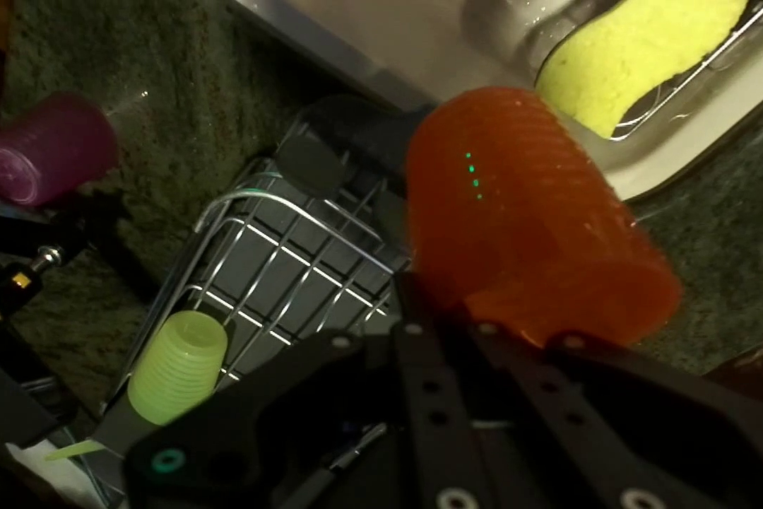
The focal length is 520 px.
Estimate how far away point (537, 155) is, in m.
0.153
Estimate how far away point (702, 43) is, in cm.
34.6
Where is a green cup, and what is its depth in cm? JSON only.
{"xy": [179, 367], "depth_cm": 43.5}
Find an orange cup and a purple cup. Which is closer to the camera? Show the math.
Orange cup: at (519, 190), depth ≈ 14.3 cm
Purple cup: at (49, 148), depth ≈ 39.5 cm
Comparison: 14.3 < 39.5
Closer: orange cup
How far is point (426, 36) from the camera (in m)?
0.415
